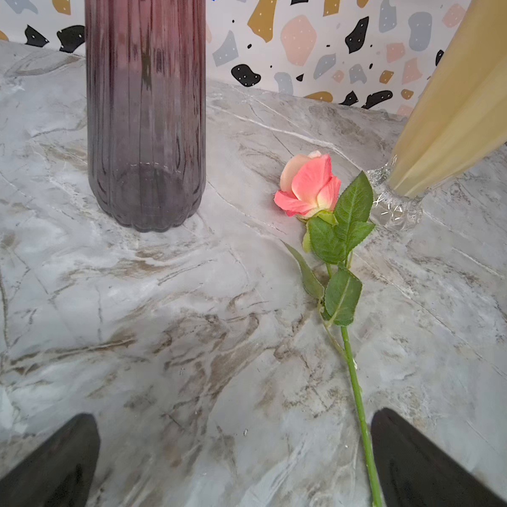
how far is the hand from the purple vase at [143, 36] at the finger tips
a. 13.2 centimetres
b. 38.8 centimetres
c. 18.9 centimetres
d. 27.1 centimetres
Answer: c
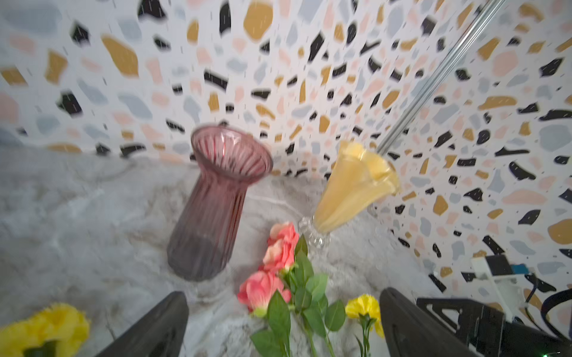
how far is the hand from the purple vase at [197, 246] at the finger tips
a. 10.9 centimetres
b. 22.6 centimetres
Answer: b
